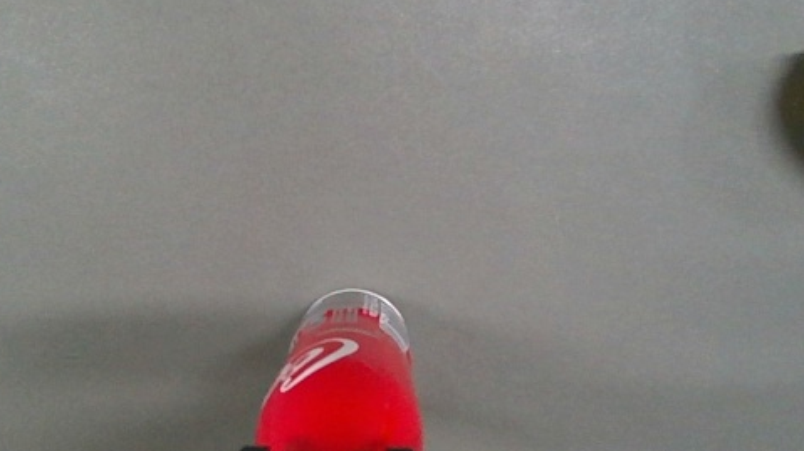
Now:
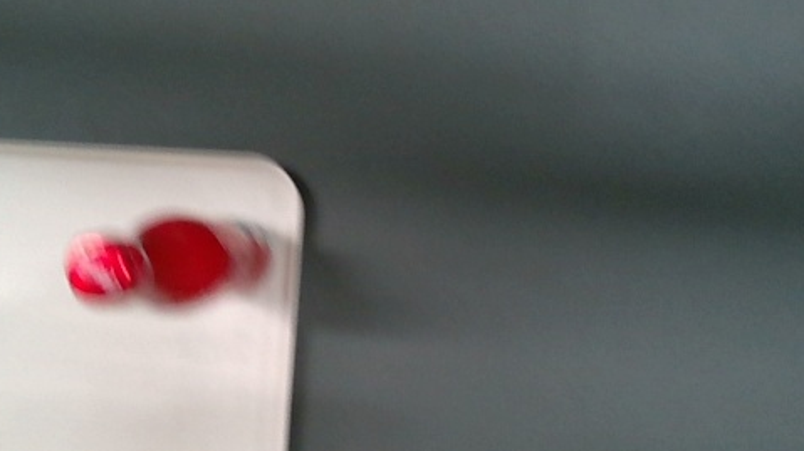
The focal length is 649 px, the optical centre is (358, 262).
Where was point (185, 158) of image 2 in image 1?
out of view
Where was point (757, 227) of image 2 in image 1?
out of view
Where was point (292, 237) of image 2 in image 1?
out of view
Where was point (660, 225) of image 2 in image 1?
out of view
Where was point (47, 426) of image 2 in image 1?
out of view
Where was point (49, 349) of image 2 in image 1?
out of view
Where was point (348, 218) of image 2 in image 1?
out of view
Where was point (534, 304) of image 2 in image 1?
out of view
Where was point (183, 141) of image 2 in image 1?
out of view
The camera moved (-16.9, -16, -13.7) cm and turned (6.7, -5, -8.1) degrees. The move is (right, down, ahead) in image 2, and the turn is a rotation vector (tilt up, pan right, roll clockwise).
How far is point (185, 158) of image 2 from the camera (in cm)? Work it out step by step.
In image 1: out of view, so can't triangulate
Estimated depth ≈ 45.0 cm
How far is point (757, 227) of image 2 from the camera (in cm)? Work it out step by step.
In image 1: out of view, so can't triangulate
Estimated depth ≈ 42.1 cm
